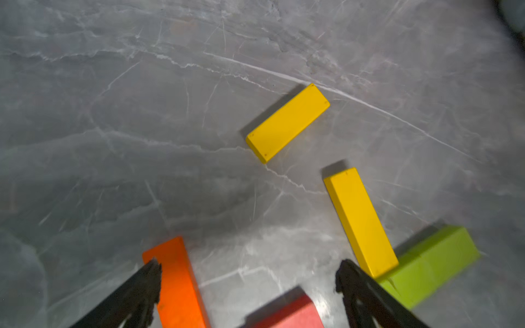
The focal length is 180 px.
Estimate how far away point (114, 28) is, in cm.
19.3
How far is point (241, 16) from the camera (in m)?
0.22
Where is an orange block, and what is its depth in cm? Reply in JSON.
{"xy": [179, 306], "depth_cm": 13.9}
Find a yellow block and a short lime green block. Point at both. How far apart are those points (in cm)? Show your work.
Yellow block: pixel (290, 120), depth: about 18.1 cm
Short lime green block: pixel (447, 252), depth: about 17.5 cm
Offset in the image plane: about 19.1 cm
Depth offset = 18.1 - 17.5 = 0.6 cm
Total distance = sqrt(offset in the image plane^2 + depth offset^2) = sqrt(19.1^2 + 0.6^2) = 19.1 cm
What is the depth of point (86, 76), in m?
0.18
